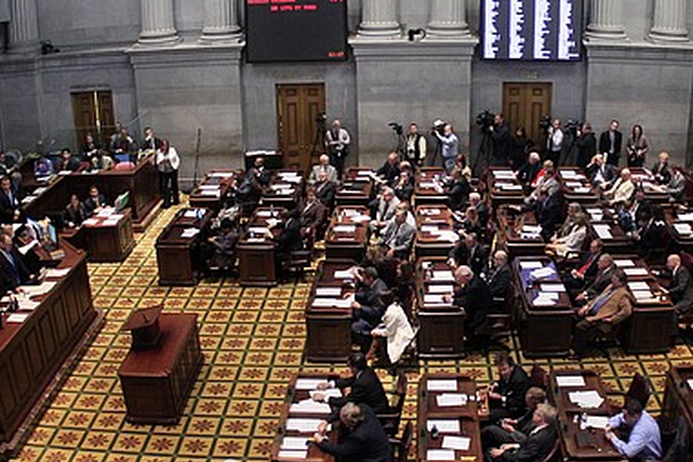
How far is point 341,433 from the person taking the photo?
28.6 feet

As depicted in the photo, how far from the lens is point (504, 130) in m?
17.9

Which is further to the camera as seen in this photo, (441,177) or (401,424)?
(441,177)

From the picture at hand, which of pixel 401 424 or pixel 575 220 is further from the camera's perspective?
pixel 575 220

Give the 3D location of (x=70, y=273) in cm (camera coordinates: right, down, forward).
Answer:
(-335, 51, 1201)

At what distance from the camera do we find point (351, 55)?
59.3 feet

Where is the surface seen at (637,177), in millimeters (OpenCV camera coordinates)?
(4855, -895, 15384)

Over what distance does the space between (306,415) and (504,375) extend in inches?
78.2

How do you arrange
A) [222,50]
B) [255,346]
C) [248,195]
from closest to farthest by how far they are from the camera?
[255,346] → [248,195] → [222,50]

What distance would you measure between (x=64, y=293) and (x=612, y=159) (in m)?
9.92

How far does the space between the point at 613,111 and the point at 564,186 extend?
3.81 m

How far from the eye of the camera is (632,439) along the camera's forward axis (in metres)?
8.47

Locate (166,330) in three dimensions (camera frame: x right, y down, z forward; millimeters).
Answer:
(-2017, 1118, 11049)

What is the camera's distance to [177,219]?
47.9ft

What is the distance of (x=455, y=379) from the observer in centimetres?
945

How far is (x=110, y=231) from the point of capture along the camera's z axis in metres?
14.9

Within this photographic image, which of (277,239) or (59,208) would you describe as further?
(59,208)

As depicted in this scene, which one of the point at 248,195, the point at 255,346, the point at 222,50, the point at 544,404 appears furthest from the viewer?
the point at 222,50

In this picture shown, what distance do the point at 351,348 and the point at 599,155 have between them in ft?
21.6

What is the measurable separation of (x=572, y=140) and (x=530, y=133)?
0.99 meters

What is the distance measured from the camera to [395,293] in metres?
12.0

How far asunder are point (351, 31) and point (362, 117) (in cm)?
168

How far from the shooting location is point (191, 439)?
10.3 m
